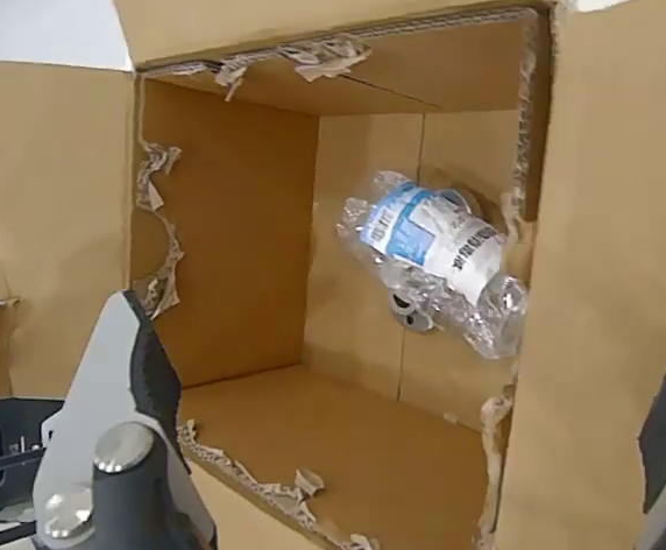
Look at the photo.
[INFO] the point at (x=79, y=542) depth value: 8.6 cm.
[INFO] the point at (x=361, y=47) depth value: 26.2 cm.
[INFO] the point at (x=448, y=268) depth value: 33.8 cm.
[INFO] the point at (x=597, y=25) depth value: 15.6 cm.
[INFO] the point at (x=376, y=209) depth value: 38.2 cm.
